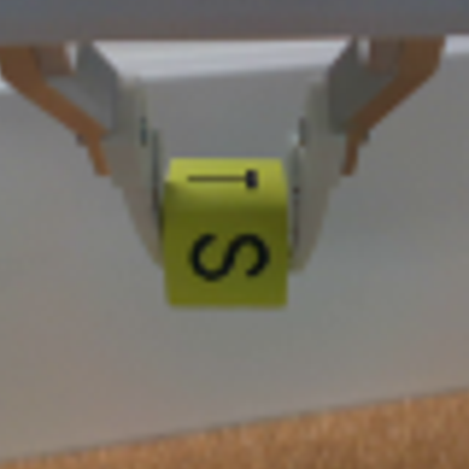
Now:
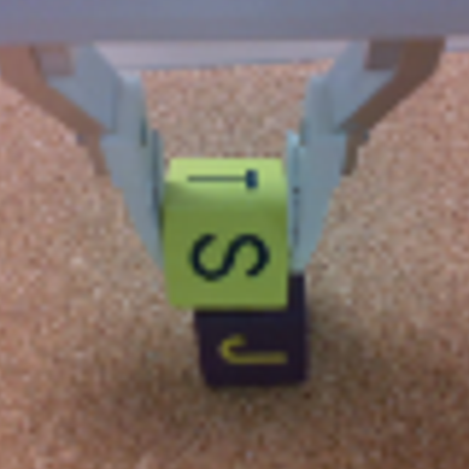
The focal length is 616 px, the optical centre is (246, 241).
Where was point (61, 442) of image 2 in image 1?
out of view
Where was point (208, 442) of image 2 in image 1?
out of view
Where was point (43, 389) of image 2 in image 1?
out of view
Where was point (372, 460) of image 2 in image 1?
out of view
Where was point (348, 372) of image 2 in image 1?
out of view
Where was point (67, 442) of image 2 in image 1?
out of view
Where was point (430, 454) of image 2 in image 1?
out of view
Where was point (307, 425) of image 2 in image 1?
out of view
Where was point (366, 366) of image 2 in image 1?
out of view
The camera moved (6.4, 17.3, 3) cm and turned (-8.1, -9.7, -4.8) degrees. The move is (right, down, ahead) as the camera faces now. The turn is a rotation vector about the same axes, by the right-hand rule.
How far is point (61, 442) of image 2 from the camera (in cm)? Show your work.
Match in image 1: out of view, so can't triangulate
Estimated depth ≈ 20.4 cm
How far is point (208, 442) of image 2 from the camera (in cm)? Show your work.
Match in image 1: out of view, so can't triangulate
Estimated depth ≈ 20.0 cm
